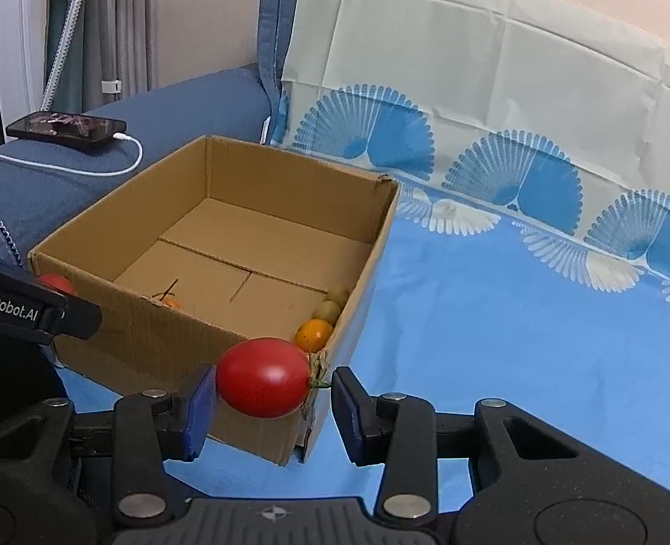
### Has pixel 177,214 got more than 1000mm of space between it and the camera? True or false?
False.

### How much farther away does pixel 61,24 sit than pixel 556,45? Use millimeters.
My estimate is 125mm.

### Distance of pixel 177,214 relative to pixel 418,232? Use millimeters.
It's about 375mm.

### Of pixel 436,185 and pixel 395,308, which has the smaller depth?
Pixel 395,308 is in front.

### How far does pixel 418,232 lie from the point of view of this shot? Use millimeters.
Around 720mm.

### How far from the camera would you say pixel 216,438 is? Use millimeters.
377mm from the camera.

